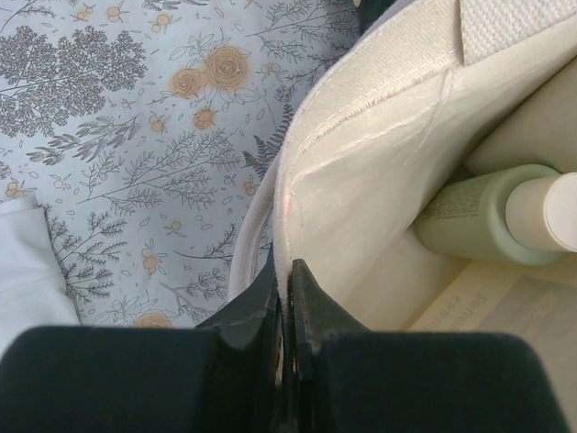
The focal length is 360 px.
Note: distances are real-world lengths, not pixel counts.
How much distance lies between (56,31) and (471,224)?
1.343 feet

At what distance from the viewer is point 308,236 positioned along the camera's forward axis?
21.7 centimetres

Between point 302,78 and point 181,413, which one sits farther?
point 302,78

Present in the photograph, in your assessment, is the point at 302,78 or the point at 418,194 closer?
the point at 418,194

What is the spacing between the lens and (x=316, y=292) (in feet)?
0.337

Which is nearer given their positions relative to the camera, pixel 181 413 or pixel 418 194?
pixel 181 413

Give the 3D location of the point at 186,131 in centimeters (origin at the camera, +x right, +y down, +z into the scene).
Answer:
(-9.8, -8.2, 34.6)

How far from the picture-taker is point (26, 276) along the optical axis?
29.8 centimetres

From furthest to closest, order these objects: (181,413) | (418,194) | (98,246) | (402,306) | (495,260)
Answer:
(402,306), (98,246), (418,194), (495,260), (181,413)

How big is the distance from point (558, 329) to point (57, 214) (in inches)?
16.66

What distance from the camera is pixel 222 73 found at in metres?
0.352

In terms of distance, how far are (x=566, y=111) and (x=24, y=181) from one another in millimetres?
441

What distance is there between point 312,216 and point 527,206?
0.132 m

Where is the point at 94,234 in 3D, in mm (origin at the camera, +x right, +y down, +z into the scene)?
(-183, 17, 335)

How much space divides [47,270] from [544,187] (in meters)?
0.374

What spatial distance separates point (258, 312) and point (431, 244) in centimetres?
28.3

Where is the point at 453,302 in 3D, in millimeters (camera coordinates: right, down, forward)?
(159, 82, 337)

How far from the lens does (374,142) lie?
0.188 m

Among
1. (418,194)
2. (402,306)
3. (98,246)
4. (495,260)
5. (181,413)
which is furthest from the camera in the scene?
(402,306)

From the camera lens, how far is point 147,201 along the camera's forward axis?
1.115ft

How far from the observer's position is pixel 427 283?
357mm

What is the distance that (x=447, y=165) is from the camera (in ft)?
0.983

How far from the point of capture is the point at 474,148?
1.016 feet
